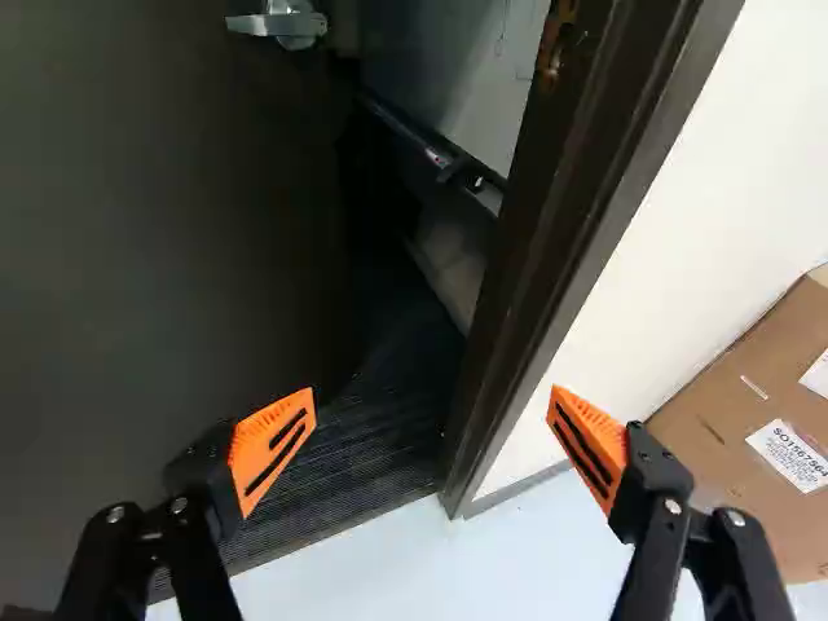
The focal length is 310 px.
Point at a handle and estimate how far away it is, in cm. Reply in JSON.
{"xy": [287, 22], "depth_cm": 44.1}
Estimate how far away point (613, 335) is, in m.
0.444
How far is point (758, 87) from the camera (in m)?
0.230
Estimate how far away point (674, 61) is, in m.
0.183
